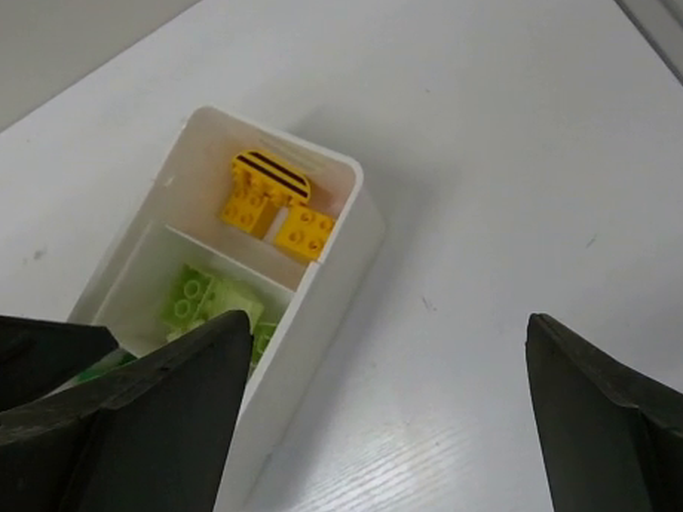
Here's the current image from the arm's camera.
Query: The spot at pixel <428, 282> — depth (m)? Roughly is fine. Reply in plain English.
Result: Around 0.41 m.
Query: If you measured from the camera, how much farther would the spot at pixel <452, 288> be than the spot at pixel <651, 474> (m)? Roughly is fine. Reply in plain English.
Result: Around 0.34 m deeper.
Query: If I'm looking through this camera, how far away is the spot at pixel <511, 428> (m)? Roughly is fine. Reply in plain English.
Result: That's 0.37 m.
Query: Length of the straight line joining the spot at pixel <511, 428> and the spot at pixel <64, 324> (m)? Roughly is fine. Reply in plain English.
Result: Straight line: 0.27 m.
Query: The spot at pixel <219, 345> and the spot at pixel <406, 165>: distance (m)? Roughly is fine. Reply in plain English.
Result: roughly 0.33 m
